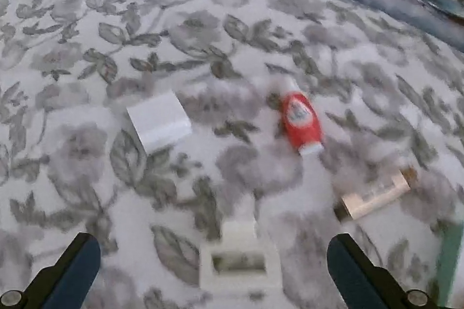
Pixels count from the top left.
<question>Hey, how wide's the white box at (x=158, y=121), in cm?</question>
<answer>Approximately 4.3 centimeters.</answer>
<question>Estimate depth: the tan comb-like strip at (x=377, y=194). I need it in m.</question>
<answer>About 0.203 meters.</answer>
